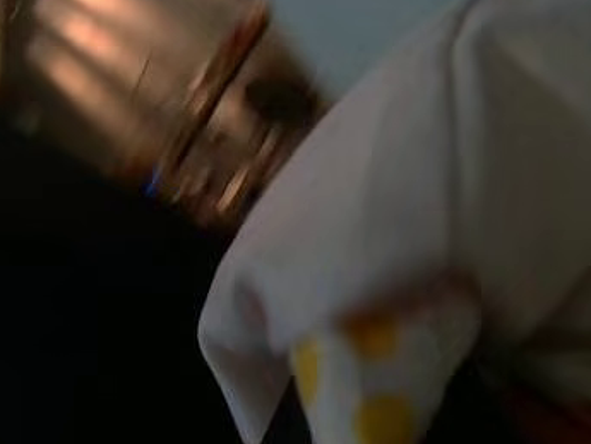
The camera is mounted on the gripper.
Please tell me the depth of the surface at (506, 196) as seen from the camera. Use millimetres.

81 mm

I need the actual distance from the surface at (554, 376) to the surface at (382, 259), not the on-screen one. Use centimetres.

3.9 cm

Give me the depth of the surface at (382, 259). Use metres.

0.074 m

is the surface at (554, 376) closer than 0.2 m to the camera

yep

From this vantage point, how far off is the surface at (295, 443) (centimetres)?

7.1 cm

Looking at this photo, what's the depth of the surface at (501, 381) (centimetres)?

9.8 cm

